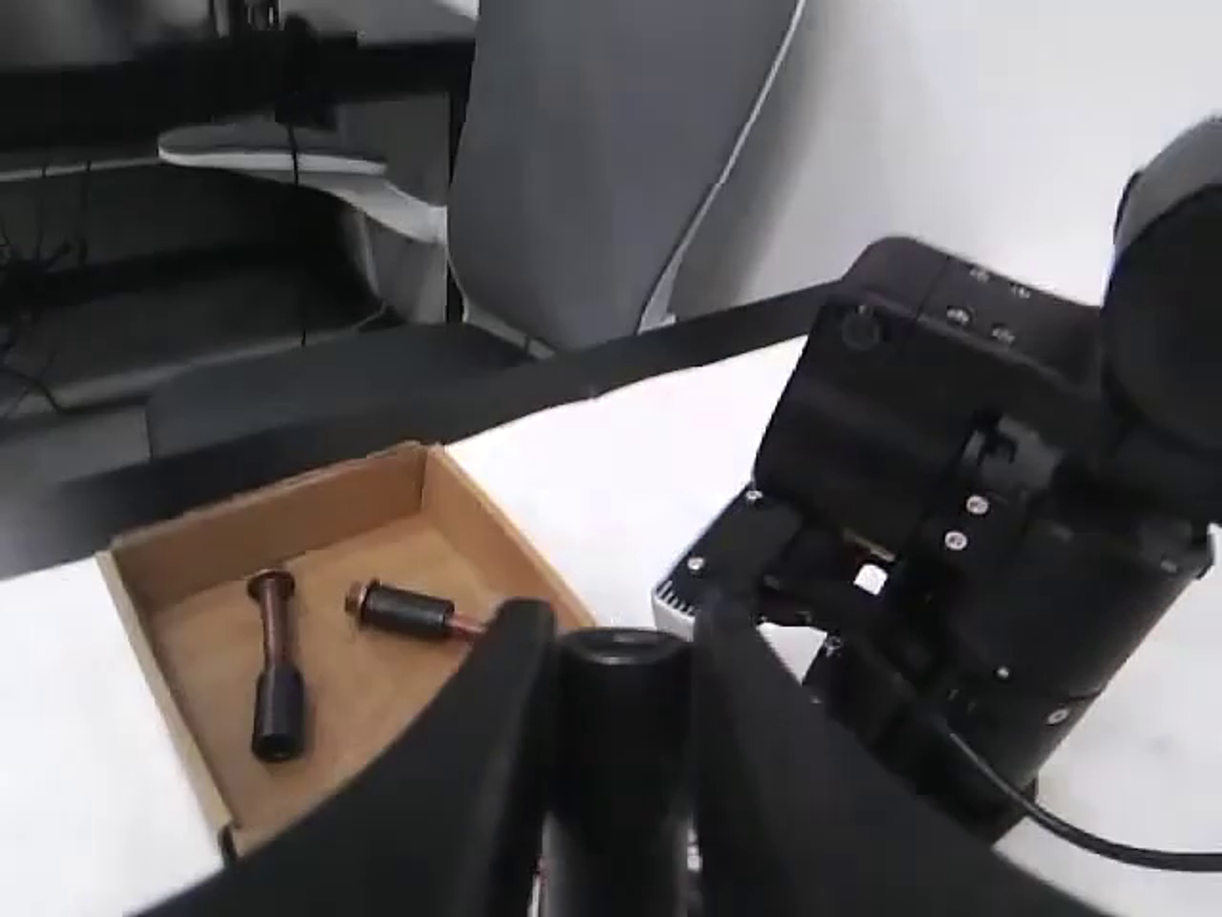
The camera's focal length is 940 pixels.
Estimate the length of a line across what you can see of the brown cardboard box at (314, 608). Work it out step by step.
Actual size ≈ 15.8 cm
Endpoints: (162, 710), (483, 496)
Apparent size = sqrt((483 - 162)^2 + (710 - 496)^2) = 386 px
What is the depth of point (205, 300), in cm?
201.3
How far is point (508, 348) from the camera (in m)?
1.237
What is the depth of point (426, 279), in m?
1.721
